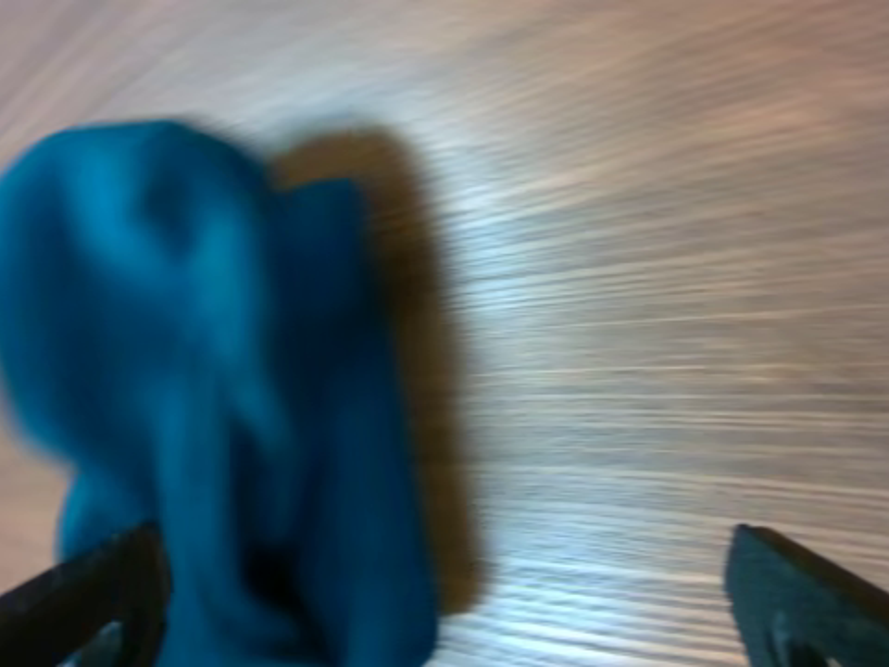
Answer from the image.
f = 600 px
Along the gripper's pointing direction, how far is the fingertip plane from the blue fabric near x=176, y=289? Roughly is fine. 11 cm.
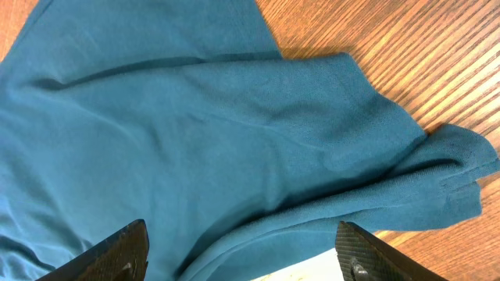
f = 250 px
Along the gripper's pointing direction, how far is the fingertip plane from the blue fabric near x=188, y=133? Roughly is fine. 18 cm.
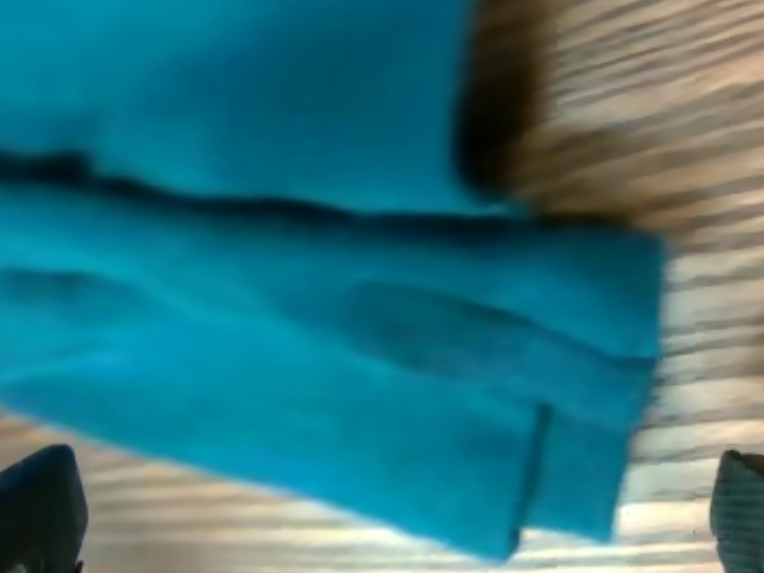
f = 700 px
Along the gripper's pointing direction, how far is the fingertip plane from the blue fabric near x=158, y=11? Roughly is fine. 3 cm.
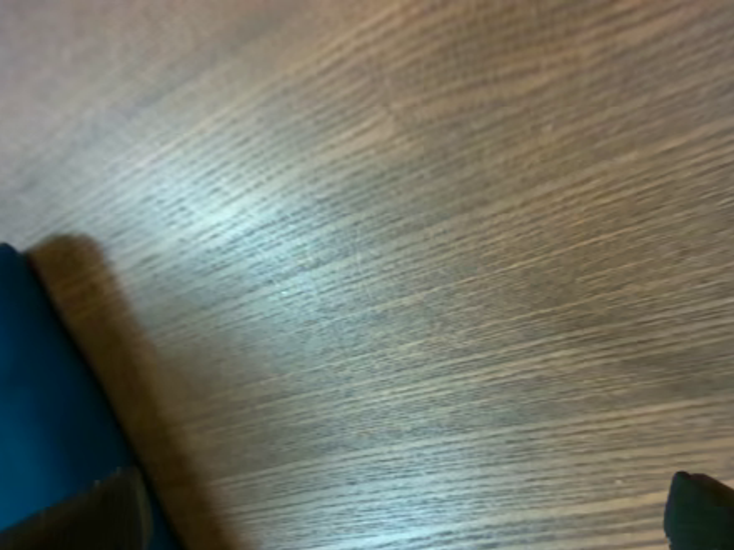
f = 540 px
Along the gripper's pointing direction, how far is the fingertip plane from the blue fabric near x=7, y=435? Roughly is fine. 9 cm.
